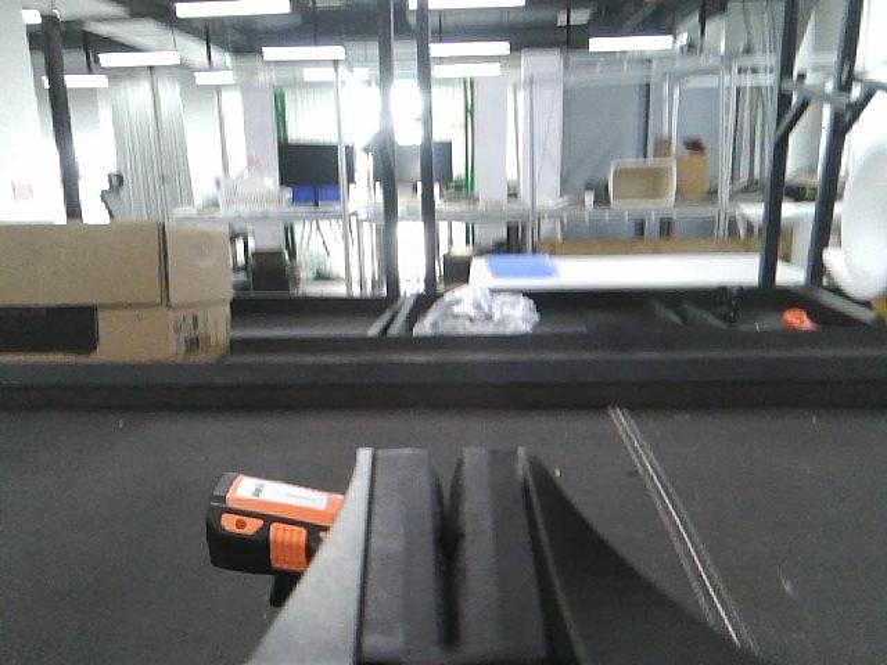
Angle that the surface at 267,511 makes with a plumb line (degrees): 58
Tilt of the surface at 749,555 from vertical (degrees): 90
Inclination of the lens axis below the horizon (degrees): 16
